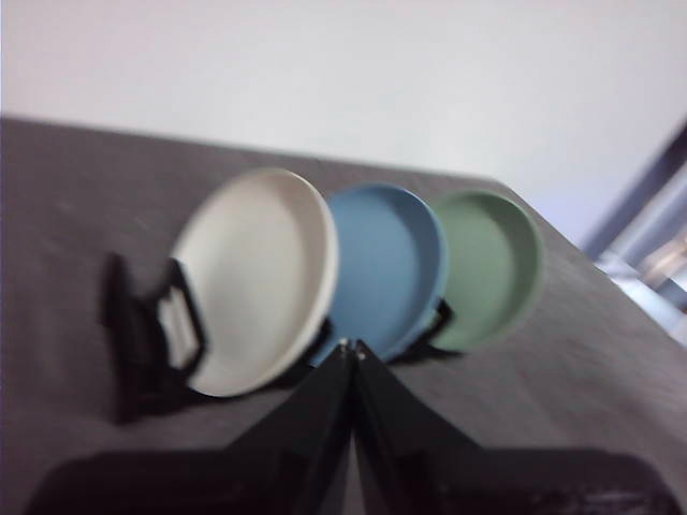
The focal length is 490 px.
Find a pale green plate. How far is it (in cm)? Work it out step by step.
Position in the image: (492, 236)
Edge pixels: (487, 191), (488, 341)
Size in the image = √((488 - 487)² + (341 - 191)²) = 150 px
Actual size ≈ 18.5 cm
Depth = focal length · actual size / size in the image = 490 · 18.5 / 150 = 60.4 cm
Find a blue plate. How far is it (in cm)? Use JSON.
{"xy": [392, 244], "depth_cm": 51.3}
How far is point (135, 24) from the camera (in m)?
0.653
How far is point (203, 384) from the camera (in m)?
0.415
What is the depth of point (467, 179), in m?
1.167
